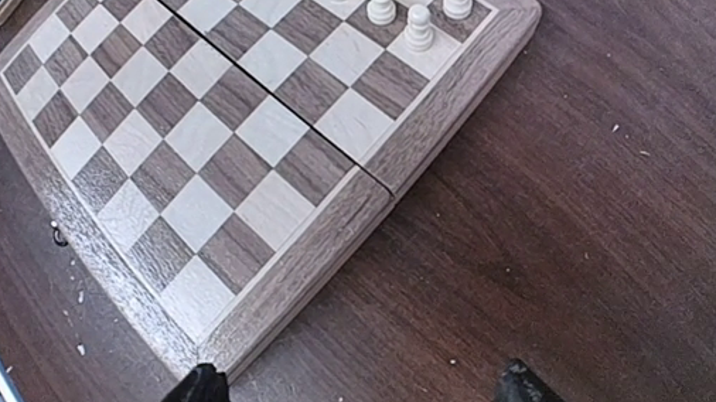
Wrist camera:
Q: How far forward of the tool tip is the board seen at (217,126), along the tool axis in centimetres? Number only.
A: 16.9
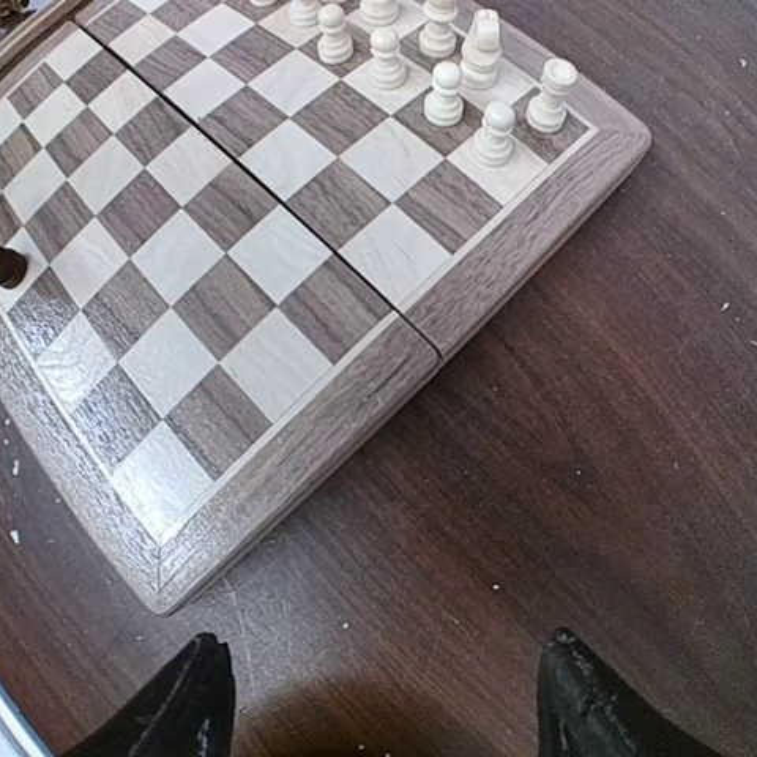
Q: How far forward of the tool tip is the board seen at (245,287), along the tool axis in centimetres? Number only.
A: 12.6
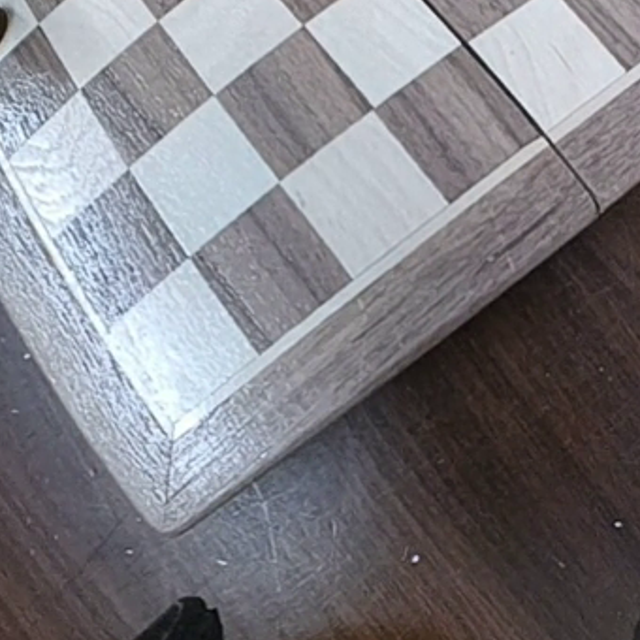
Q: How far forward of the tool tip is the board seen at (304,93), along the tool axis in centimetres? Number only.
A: 9.9
